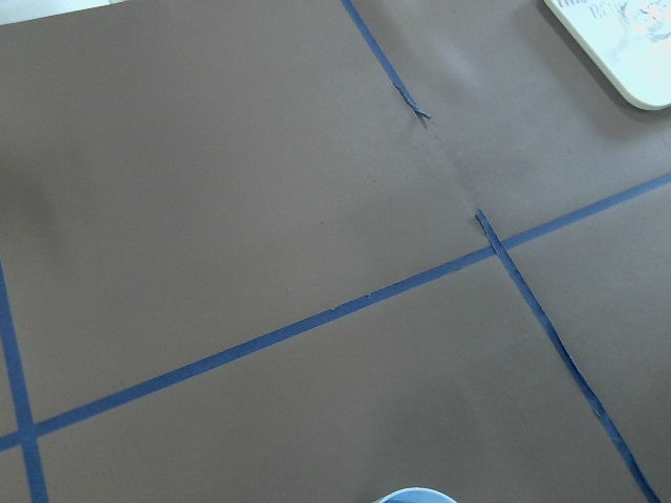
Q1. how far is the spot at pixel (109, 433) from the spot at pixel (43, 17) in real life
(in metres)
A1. about 0.415 m

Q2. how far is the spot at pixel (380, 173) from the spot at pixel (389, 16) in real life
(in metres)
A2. about 0.215 m

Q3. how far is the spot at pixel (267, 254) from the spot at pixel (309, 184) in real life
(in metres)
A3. about 0.080 m

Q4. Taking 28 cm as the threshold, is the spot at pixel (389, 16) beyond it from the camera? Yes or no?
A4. yes

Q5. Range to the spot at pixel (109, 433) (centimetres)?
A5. about 34.3 cm

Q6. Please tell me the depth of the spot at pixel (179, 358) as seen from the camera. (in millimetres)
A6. about 370 mm

